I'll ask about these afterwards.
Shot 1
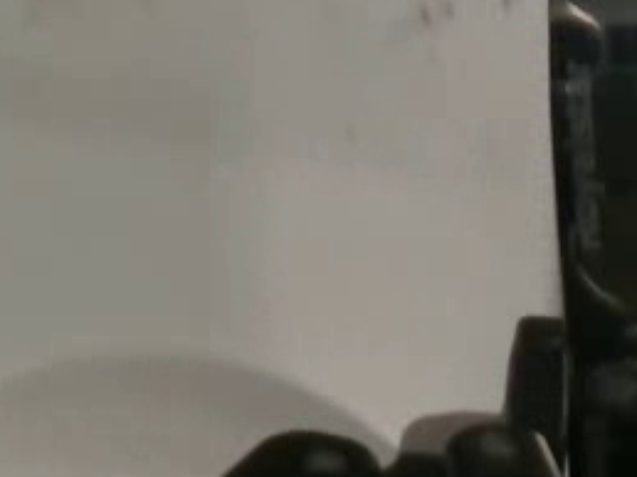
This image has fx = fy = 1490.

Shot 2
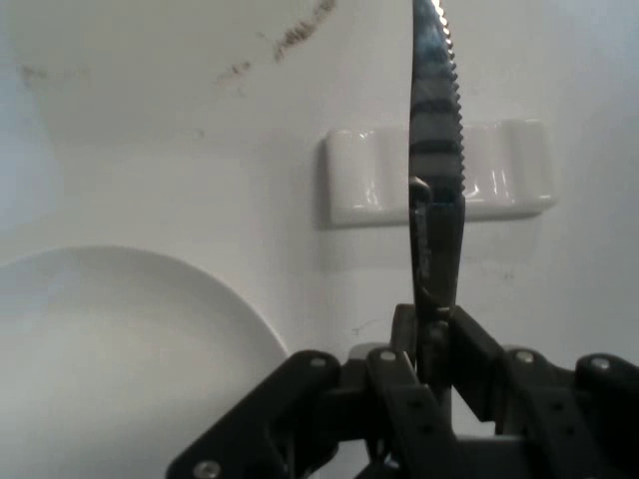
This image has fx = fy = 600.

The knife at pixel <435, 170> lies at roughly 164 mm from the camera.
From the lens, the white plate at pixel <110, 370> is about 269 mm away.
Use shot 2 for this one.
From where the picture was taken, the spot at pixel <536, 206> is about 277 mm away.
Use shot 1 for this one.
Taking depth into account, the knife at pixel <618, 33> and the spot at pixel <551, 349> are 38 mm apart.
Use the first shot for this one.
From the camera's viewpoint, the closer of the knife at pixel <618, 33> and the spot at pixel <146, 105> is the knife at pixel <618, 33>.
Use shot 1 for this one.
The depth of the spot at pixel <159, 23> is 371 mm.
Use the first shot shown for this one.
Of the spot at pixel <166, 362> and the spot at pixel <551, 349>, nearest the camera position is the spot at pixel <551, 349>.
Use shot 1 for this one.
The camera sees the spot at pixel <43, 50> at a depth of 369 mm.
